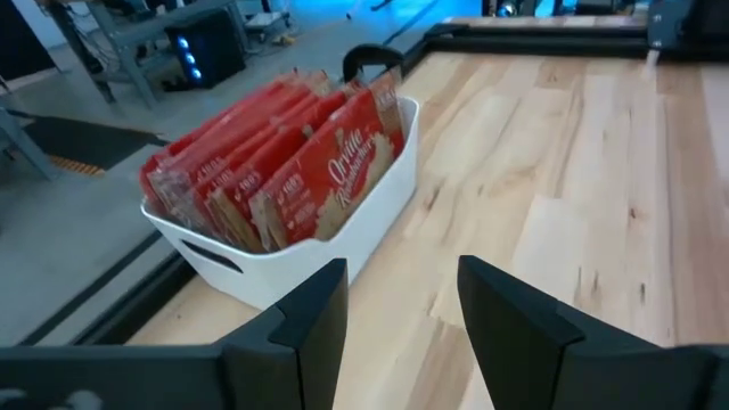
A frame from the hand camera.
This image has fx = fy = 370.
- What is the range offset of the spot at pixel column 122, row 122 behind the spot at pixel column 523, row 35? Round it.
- About 215 cm
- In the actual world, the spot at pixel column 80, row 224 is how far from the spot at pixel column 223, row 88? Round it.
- About 155 cm
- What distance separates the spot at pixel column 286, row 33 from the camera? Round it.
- About 386 cm
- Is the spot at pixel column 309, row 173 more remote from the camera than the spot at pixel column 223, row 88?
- Nope
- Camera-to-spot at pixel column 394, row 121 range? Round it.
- About 30 cm
